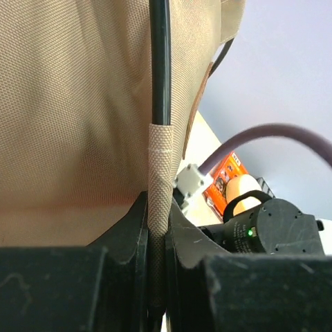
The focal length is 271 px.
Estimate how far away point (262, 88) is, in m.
0.664
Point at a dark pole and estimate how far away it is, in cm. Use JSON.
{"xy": [159, 62], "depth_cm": 9.6}
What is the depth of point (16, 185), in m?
0.137
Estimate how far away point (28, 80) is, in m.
0.112
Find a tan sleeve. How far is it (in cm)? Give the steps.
Pixel: (159, 173)
Edges: (159, 306), (162, 126)
Span in pixels = √((162 − 159)² + (306 − 126)²) = 180 px
True span ≈ 6.9 cm
Distance from the camera = focal length × true span / span in pixels = 271 × 6.9 / 180 = 10.4 cm
